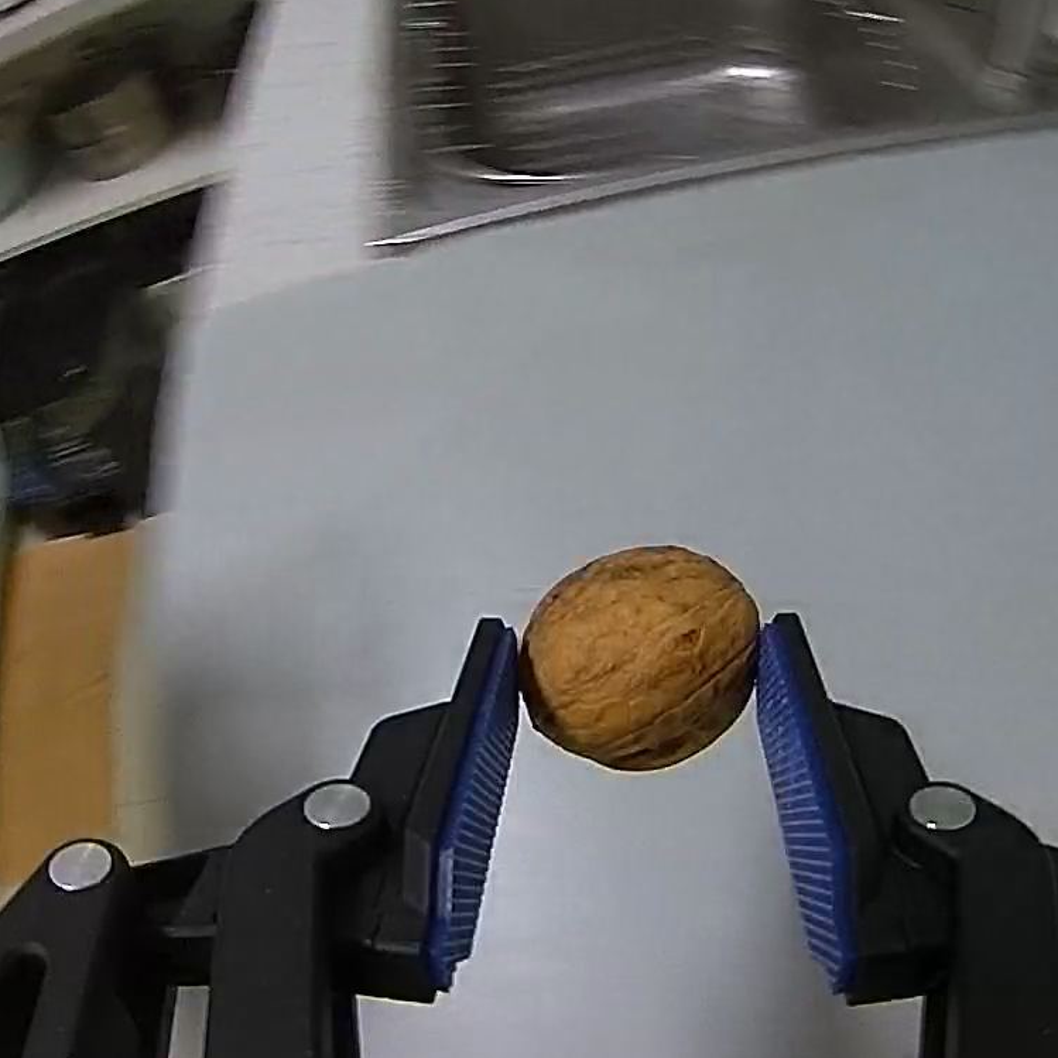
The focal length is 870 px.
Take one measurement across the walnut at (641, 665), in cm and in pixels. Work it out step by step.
Actual span: about 3.3 cm
Edge pixels: (641, 545), (641, 771)
Apparent span = 771 - 545 = 226 px
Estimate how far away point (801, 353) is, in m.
0.321
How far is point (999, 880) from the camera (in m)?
0.063
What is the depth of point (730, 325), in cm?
33.3
